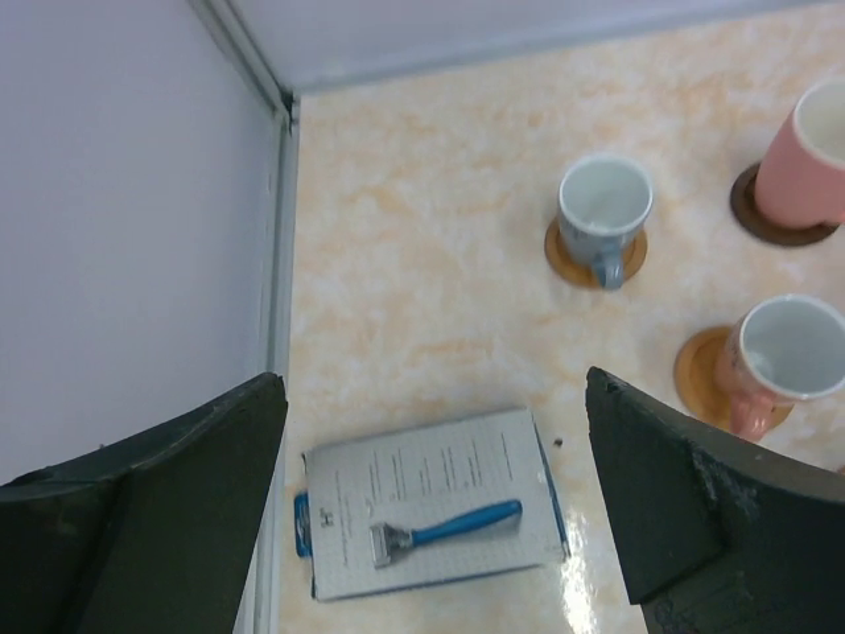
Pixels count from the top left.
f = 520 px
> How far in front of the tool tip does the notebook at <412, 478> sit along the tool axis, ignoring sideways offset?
8.2cm
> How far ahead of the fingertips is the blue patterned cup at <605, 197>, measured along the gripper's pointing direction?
25.7cm
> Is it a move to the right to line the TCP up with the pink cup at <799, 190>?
yes
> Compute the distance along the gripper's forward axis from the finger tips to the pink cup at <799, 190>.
24.5cm
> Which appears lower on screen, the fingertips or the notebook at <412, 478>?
the notebook at <412, 478>
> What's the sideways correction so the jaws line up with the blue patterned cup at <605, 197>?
13.6cm to the right
